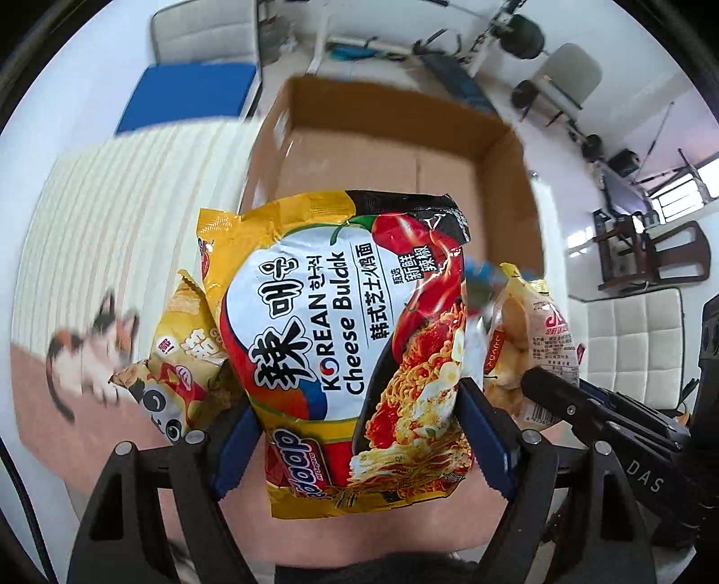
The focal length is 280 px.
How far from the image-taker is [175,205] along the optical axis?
0.909ft

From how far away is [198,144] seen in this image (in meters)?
0.295

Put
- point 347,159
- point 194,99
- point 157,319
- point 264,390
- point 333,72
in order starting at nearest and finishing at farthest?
point 264,390 → point 157,319 → point 347,159 → point 194,99 → point 333,72

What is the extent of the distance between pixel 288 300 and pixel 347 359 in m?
0.027

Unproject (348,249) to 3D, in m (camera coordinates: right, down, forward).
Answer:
(-0.005, -0.018, 0.093)

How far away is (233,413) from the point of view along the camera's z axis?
8.3 cm

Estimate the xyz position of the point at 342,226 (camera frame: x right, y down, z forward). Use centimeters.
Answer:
(-0.7, -2.7, 9.6)

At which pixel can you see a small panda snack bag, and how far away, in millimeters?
(180, 360), 94 millimeters

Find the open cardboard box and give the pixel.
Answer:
[405, 148]

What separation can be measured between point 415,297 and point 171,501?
387mm

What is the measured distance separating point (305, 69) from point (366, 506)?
1885 mm

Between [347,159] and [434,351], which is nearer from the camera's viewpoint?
[434,351]

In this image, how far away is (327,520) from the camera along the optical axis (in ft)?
0.830

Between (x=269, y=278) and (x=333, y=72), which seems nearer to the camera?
(x=269, y=278)

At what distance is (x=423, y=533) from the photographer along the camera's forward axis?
0.884 feet

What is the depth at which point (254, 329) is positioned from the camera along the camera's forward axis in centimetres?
8.6

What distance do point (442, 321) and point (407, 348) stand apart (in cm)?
1.6

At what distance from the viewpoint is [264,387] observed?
87mm

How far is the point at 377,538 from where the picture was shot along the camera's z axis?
10.18 inches

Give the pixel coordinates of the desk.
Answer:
(113, 189)
